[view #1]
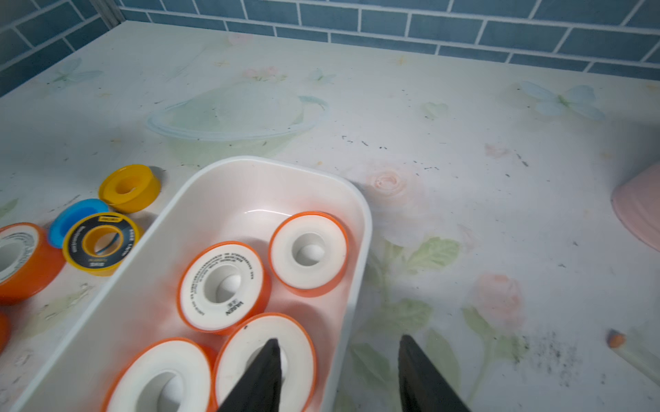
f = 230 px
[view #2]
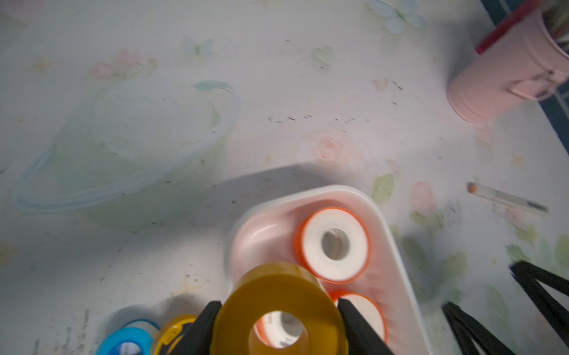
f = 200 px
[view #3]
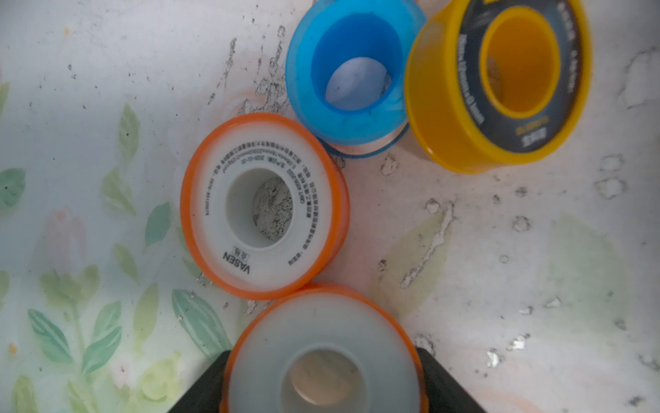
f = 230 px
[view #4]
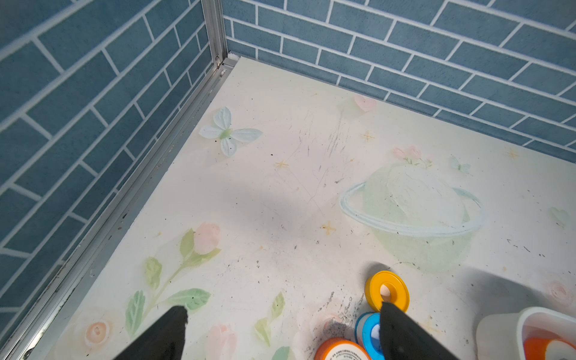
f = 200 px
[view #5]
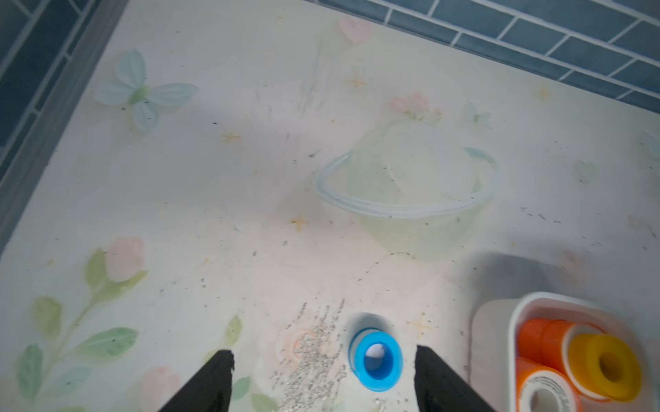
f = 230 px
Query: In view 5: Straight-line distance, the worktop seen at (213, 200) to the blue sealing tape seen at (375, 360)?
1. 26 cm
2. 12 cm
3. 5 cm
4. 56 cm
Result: 1.
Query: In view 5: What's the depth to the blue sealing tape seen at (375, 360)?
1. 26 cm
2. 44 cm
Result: 1.
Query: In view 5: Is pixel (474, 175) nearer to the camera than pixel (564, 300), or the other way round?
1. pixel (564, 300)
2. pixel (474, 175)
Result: 1.
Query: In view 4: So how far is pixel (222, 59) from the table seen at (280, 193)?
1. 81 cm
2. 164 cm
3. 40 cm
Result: 3.
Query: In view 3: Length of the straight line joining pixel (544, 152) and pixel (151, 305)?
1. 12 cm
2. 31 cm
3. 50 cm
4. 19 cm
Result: 4.
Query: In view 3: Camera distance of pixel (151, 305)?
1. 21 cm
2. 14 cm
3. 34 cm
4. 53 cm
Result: 2.
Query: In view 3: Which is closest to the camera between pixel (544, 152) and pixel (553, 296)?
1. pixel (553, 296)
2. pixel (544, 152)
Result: 2.
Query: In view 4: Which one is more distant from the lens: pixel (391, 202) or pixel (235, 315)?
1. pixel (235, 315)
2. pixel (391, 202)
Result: 2.
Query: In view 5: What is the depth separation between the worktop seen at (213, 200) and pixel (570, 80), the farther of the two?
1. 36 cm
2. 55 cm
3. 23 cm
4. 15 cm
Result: 4.
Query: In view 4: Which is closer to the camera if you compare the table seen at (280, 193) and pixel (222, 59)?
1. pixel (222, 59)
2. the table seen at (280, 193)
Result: 2.
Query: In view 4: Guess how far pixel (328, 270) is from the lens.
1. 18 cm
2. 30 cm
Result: 2.
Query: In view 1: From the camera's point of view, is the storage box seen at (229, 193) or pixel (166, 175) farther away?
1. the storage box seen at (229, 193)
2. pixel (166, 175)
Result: 2.
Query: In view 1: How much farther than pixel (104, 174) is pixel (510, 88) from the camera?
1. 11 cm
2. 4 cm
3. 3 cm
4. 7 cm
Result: 4.
